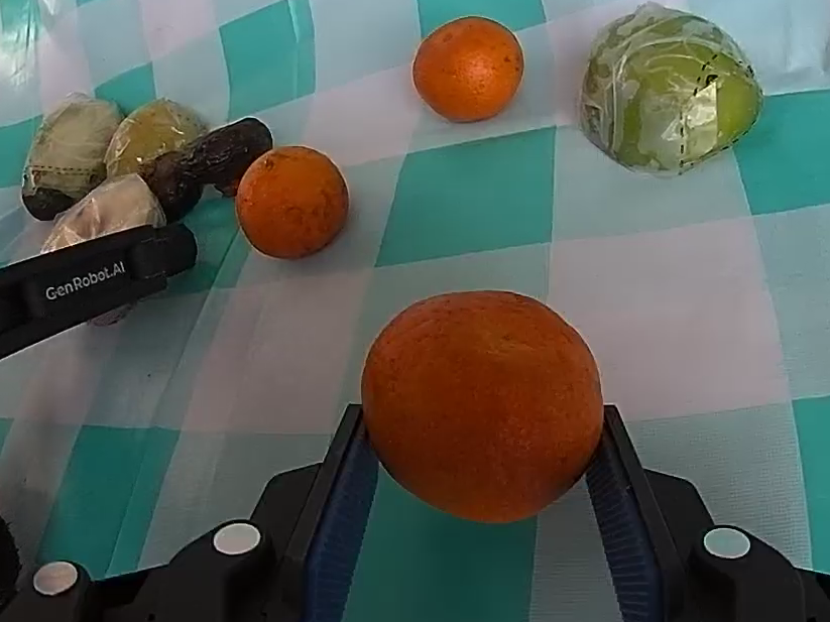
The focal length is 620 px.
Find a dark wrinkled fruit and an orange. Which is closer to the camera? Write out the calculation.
Dark wrinkled fruit: at (215, 158), depth ≈ 23.9 cm
Orange: at (484, 409), depth ≈ 9.9 cm
Compare the depths: 9.9 < 23.9
Closer: orange
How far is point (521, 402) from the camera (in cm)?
9.9
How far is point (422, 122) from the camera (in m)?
0.237
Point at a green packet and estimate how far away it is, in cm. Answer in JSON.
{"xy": [669, 91], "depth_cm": 16.8}
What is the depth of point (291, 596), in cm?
6.9
